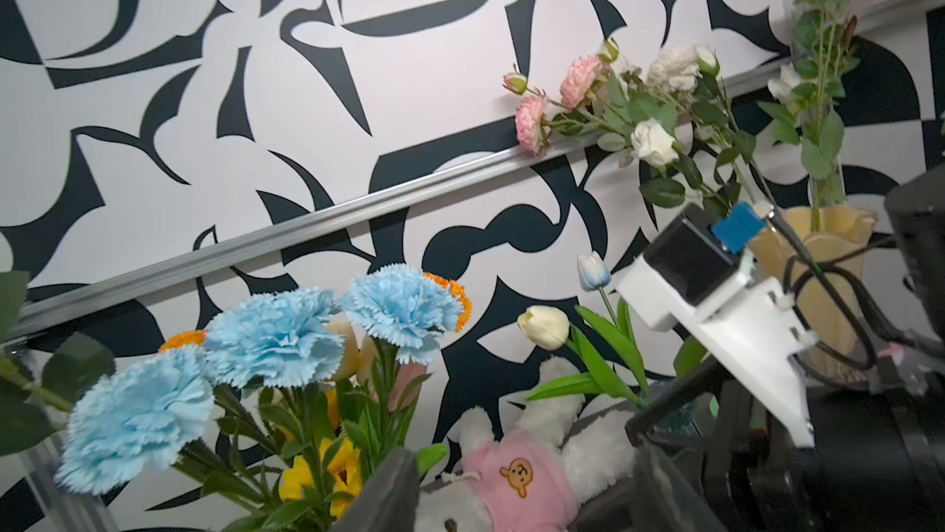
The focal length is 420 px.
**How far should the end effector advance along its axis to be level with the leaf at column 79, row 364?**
11 centimetres in the pointing direction.

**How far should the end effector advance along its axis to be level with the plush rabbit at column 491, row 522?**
20 centimetres in the pointing direction.

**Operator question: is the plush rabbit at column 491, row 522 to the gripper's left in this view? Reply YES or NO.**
YES

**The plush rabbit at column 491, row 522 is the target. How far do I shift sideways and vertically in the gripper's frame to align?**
Go 3 centimetres to the left and 36 centimetres down.

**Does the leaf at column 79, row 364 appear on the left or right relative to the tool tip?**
left

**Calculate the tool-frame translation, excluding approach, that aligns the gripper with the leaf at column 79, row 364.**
To line the gripper up with the leaf at column 79, row 364 in its own frame, it should move 24 centimetres to the left and 8 centimetres down.

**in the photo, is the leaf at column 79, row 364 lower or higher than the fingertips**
In the photo, the leaf at column 79, row 364 appears higher than the fingertips.

